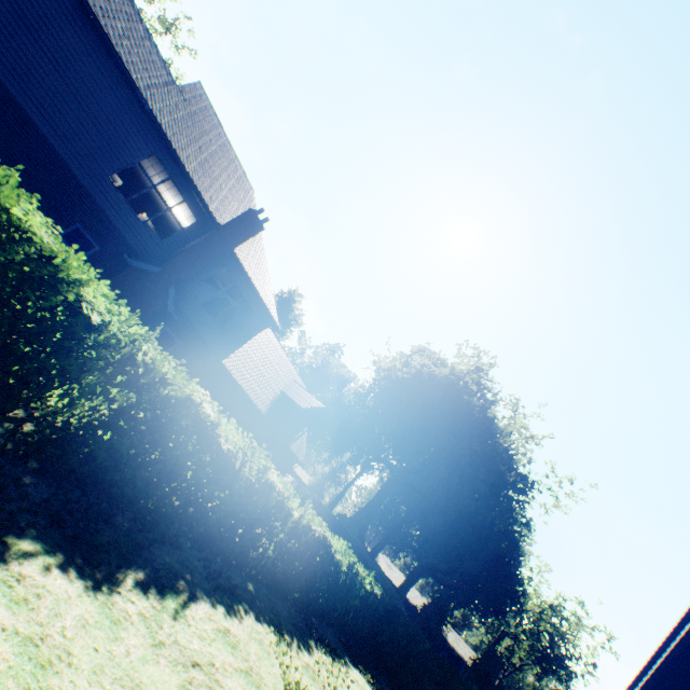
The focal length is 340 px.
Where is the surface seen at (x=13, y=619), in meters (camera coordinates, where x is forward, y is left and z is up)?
(3.41, 3.27, -2.71)

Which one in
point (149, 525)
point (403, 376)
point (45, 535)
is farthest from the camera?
point (403, 376)

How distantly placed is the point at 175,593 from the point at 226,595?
75.4 inches

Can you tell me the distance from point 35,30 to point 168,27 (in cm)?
2737

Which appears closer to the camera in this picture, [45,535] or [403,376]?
[45,535]

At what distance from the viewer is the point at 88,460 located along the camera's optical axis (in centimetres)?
623

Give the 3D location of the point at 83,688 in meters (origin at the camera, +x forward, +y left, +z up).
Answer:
(3.56, 2.70, -3.54)

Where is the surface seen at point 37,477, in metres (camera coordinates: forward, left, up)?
(5.40, 4.82, -2.07)

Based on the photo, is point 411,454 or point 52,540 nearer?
point 52,540

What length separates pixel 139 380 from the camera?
626cm

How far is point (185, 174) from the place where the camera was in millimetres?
13664

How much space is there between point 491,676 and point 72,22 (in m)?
61.5

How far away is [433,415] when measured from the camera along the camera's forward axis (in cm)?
4047

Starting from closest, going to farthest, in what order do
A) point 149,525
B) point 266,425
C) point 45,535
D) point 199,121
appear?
point 45,535 < point 149,525 < point 199,121 < point 266,425

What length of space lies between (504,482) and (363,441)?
772 inches

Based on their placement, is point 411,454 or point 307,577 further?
point 411,454

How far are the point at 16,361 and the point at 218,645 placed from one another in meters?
5.61

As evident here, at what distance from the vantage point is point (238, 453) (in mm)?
7590

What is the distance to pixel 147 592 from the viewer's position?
5.54 meters

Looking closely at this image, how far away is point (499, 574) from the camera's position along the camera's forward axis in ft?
159

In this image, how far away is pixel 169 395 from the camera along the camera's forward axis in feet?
22.4

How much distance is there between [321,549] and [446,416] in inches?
1186

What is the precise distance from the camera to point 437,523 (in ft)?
156
